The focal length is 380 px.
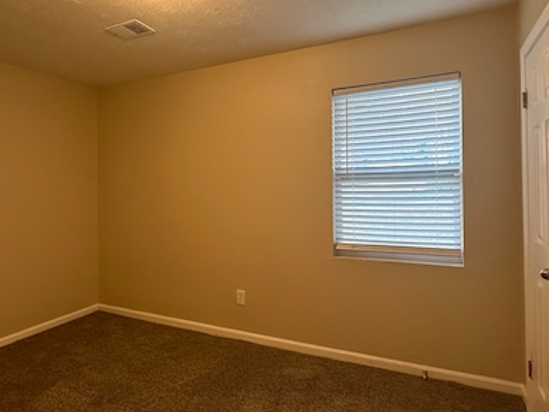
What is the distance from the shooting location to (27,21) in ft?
7.55

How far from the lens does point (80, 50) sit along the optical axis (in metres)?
2.81

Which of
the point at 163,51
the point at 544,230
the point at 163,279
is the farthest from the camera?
the point at 163,279

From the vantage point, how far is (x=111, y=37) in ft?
8.56

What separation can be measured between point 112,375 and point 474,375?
7.97 ft

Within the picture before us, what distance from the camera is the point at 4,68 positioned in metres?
3.01

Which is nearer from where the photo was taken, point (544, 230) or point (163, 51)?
point (544, 230)

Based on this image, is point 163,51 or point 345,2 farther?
point 163,51

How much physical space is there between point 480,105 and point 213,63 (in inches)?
82.7

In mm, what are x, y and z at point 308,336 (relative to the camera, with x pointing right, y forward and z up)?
(251, 3082, -1021)

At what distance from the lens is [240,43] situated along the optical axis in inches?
111

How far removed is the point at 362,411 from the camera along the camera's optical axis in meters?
2.31

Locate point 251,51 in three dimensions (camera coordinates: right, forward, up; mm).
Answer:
(-198, 2995, 1268)

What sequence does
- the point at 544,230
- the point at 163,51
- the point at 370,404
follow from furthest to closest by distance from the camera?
the point at 163,51 > the point at 370,404 > the point at 544,230

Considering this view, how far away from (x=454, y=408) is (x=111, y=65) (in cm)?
359

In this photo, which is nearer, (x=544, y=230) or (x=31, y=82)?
(x=544, y=230)

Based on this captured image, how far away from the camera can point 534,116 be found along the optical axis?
2052 millimetres

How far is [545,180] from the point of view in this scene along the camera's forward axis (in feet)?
6.24

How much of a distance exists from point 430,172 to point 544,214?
0.83 metres

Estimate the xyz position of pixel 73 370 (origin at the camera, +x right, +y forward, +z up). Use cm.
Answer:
(-147, 271, -118)

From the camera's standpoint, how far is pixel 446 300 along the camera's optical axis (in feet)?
8.71

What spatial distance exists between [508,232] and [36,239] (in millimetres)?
3755

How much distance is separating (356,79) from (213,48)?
114cm
